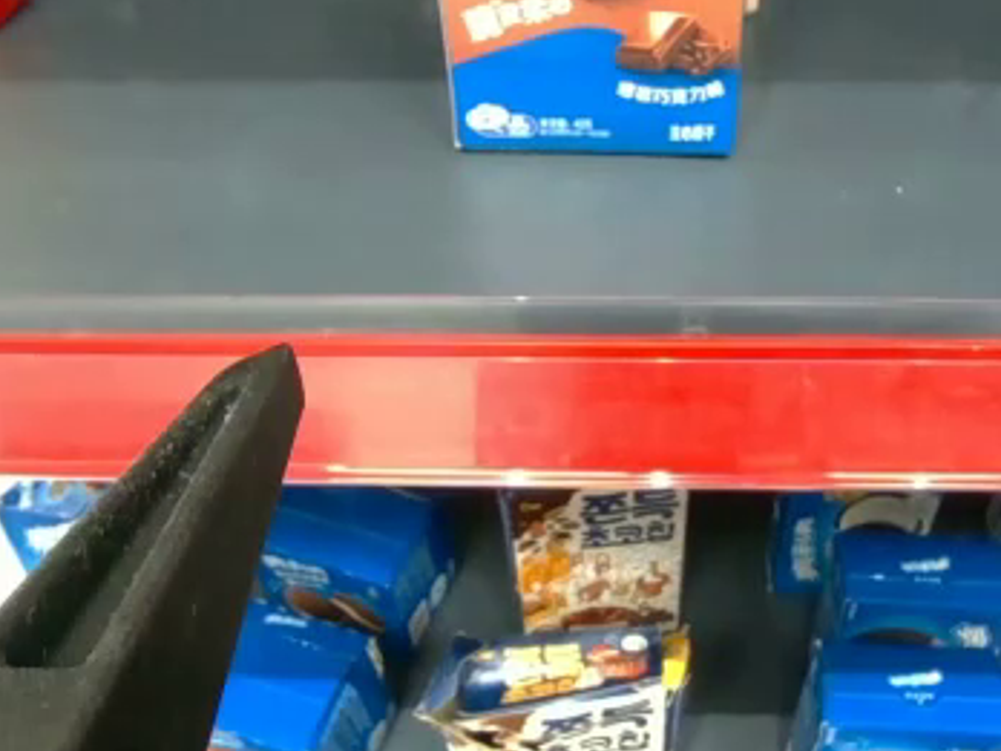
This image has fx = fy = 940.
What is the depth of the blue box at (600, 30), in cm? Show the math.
Actual size ~ 8.1 cm
Edge pixels: (444, 30), (743, 30)
Apparent size = 743 - 444 = 299 px
Distance from the camera = focal length * actual size / apparent size = 940 * 8.1 / 299 = 25.5 cm
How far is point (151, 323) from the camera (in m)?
0.235
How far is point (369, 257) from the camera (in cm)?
24.6
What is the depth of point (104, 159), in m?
0.280
